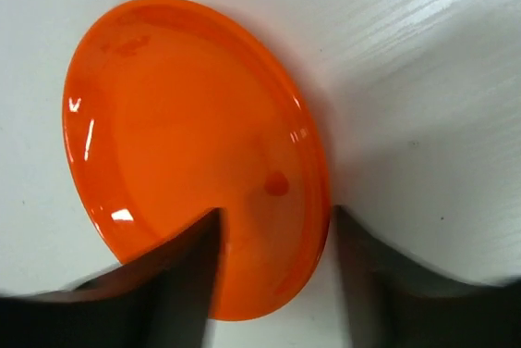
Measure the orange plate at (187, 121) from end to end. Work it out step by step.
Actual span ≈ 14.6 cm
Opposite edges: (120, 5), (272, 310)
Span in pixels = sqrt((272 - 120)^2 + (310 - 5)^2) = 341 px
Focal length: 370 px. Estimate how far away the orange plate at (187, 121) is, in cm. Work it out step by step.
Distance from the camera = focal length * actual span / span in pixels = 370 * 14.6 / 341 = 15.8 cm
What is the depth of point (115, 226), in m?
0.20
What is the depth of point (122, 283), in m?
0.07
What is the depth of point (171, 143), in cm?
17.2
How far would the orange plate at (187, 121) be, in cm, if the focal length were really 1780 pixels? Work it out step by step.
Distance from the camera = focal length * actual span / span in pixels = 1780 * 14.6 / 341 = 76.2 cm
